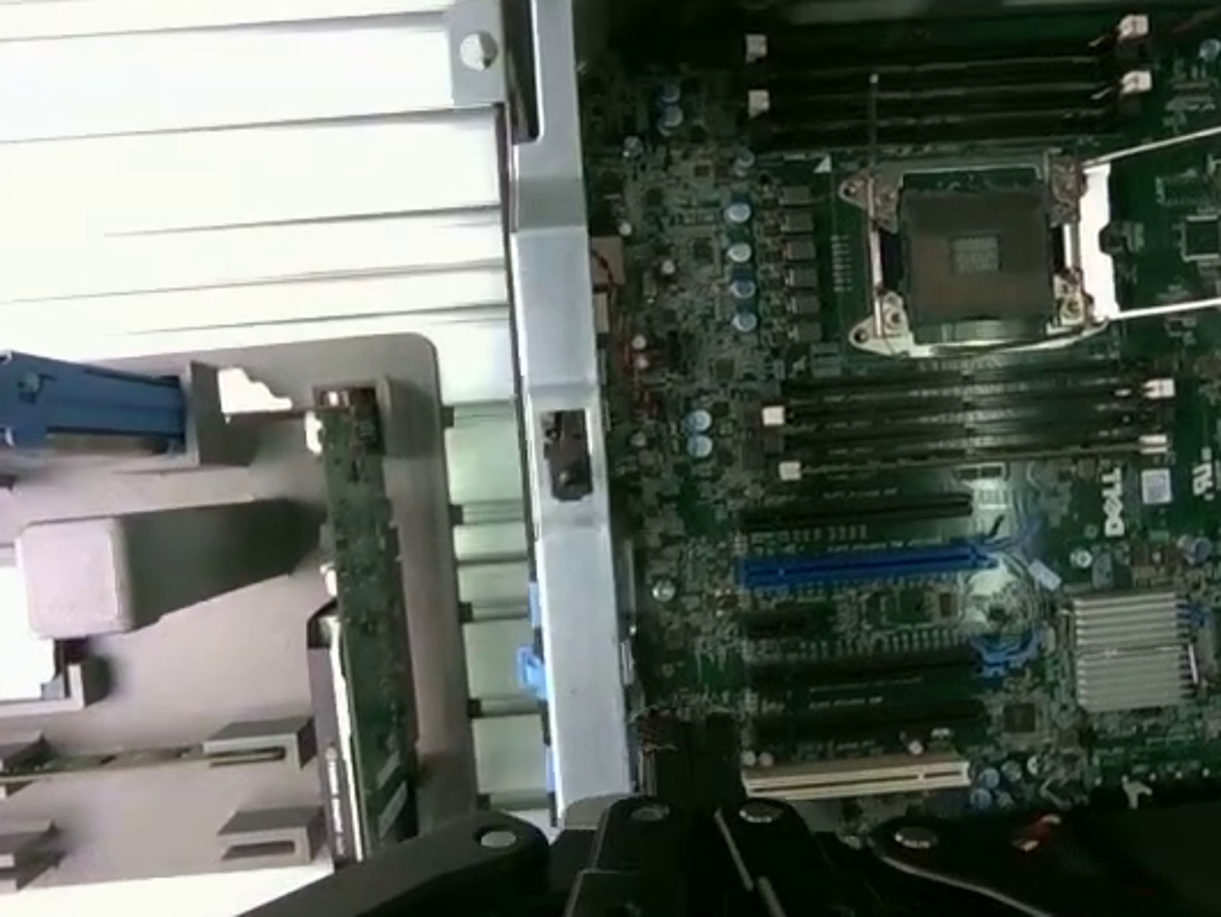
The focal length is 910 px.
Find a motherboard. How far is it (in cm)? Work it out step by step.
Location: (964, 305)
Endpoints: (949, 23), (982, 806)
Apparent size = sqrt((982 - 949)**2 + (806 - 23)**2) = 784 px
Physical size ~ 30.3 cm
Depth = focal length * physical size / apparent size = 910 * 30.3 / 784 = 35.2 cm
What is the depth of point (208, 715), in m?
0.36
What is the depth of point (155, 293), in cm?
36.2
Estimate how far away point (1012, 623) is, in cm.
35.5
